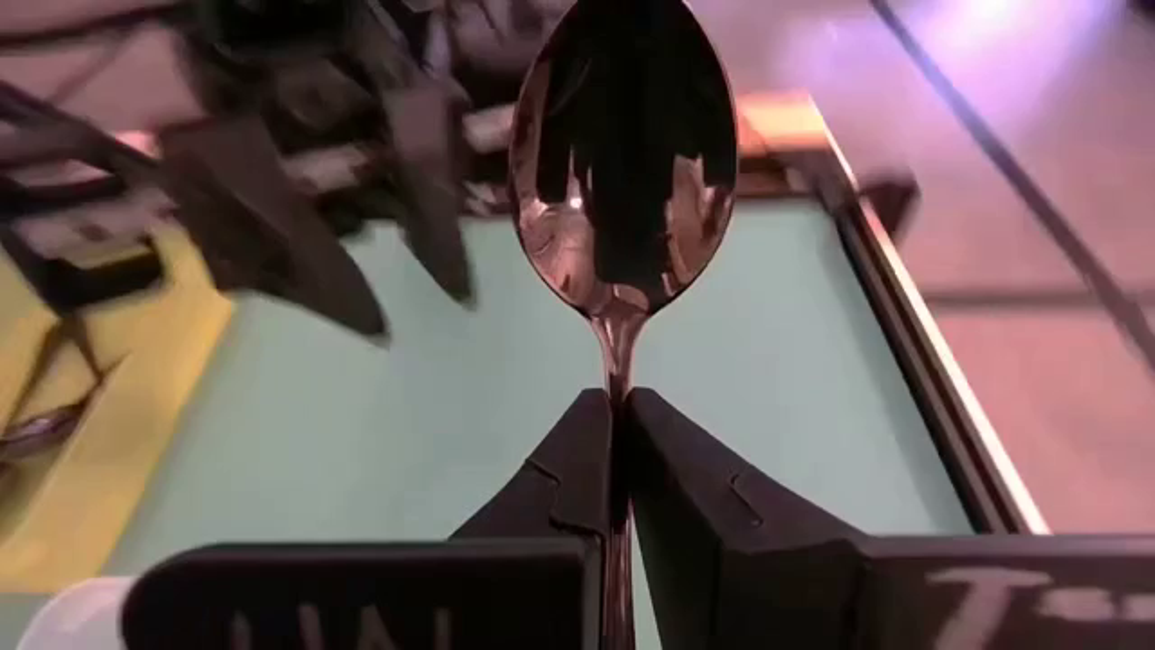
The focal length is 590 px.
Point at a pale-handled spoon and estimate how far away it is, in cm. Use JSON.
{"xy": [623, 147], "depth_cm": 11.2}
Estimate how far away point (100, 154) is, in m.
0.17
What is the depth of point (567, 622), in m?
0.04
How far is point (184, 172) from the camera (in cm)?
16.6
